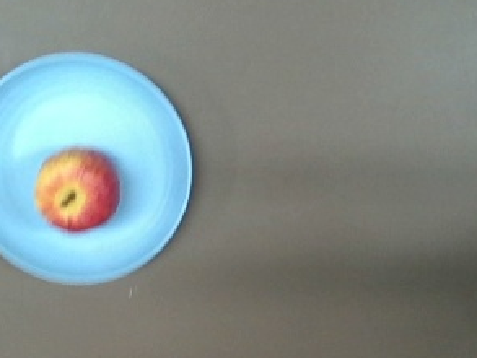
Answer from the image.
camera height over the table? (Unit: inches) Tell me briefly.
The camera is at 22.9 inches.
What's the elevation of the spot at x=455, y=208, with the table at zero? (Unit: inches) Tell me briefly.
It's 0.0 inches up.
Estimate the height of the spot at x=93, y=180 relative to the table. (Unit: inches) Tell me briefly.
Its height is 2.3 inches.
